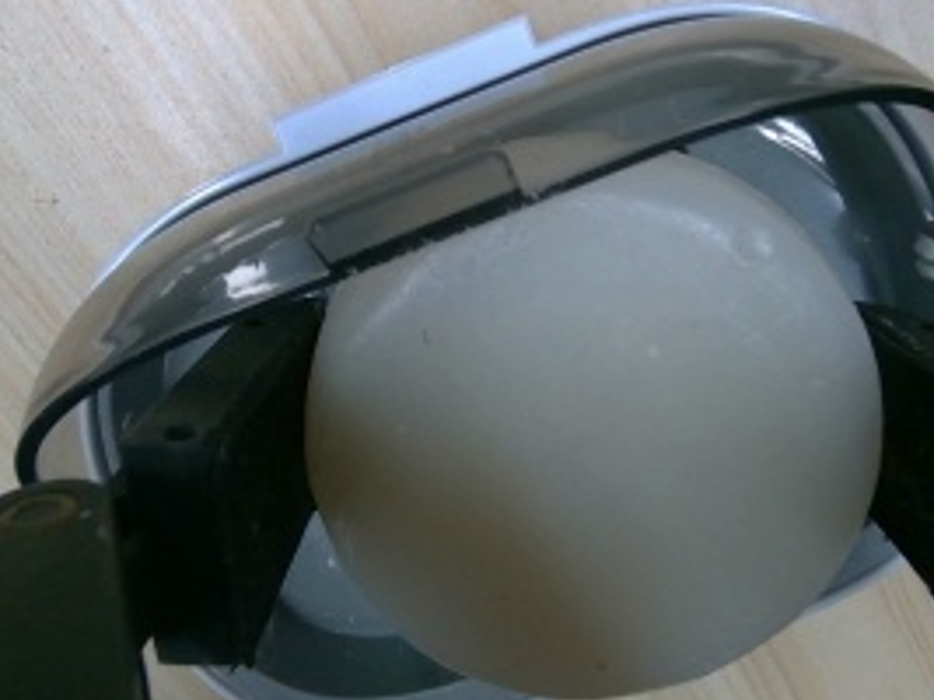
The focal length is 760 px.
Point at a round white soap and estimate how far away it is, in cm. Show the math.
Location: (592, 386)
Endpoints: (335, 550), (866, 342)
Span in the image = √((866 - 335)² + (550 - 342)²) = 570 px
Real span ≈ 6.2 cm
Distance from the camera = focal length × real span / span in the image = 760 × 6.2 / 570 = 8.3 cm
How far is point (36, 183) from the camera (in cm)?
14.0
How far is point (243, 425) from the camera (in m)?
0.069
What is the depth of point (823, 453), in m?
0.081
